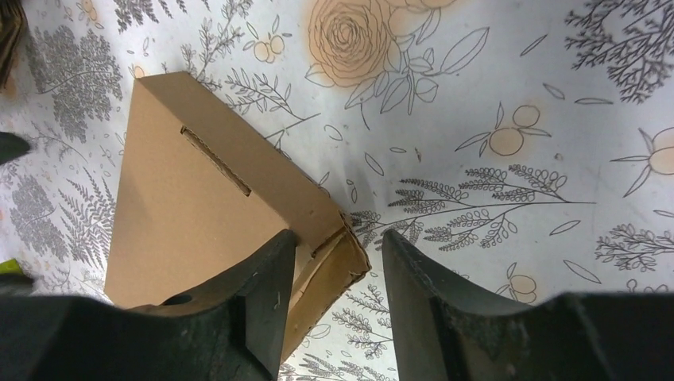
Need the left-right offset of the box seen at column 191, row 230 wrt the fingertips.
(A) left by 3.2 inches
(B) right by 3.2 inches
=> A
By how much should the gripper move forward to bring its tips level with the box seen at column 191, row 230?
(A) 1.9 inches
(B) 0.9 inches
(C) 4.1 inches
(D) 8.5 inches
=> B
